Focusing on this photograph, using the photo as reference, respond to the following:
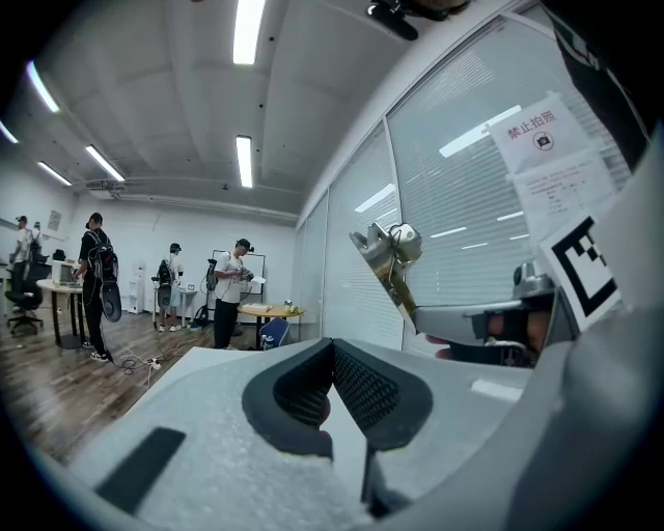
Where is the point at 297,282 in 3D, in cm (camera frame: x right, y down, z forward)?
(-70.7, 39.6, 310.1)

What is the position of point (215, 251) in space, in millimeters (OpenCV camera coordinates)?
(-2669, -263, 3098)

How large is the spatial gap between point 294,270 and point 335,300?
2400 mm

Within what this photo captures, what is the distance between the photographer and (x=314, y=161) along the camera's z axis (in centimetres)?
295.2

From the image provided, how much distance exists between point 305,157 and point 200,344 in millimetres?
3928

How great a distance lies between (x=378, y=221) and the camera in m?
0.95

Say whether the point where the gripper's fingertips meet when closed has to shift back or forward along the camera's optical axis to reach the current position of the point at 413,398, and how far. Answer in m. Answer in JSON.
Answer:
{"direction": "back", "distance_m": 0.056}

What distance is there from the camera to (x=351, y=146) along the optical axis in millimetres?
1443

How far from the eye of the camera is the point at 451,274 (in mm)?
511

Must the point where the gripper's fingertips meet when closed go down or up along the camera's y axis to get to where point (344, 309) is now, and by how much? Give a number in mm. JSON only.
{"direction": "down", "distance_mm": 322}

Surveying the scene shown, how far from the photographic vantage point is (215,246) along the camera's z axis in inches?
129.54

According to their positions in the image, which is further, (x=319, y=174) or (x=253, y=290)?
(x=253, y=290)

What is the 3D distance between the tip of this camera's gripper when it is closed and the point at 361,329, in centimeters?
98.0

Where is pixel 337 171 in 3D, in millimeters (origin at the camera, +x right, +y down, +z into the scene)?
(62, -1056, 1662)

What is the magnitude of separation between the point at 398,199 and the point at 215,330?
8.387ft

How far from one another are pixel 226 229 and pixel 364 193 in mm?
3701

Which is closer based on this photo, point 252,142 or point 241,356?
point 241,356

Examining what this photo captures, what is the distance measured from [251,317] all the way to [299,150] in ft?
12.83

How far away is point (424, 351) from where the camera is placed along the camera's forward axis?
556mm

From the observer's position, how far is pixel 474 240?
1.432ft

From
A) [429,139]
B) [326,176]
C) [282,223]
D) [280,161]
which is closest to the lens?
[429,139]

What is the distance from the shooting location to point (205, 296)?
10.055 feet

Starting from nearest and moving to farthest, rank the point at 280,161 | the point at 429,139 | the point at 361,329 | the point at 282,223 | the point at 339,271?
the point at 429,139, the point at 361,329, the point at 339,271, the point at 280,161, the point at 282,223

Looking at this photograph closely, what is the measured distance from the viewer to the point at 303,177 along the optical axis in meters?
3.48

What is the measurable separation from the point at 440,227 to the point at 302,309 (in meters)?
2.21

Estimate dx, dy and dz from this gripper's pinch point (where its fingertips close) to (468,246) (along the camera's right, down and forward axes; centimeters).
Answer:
(47.9, -11.3, 34.8)
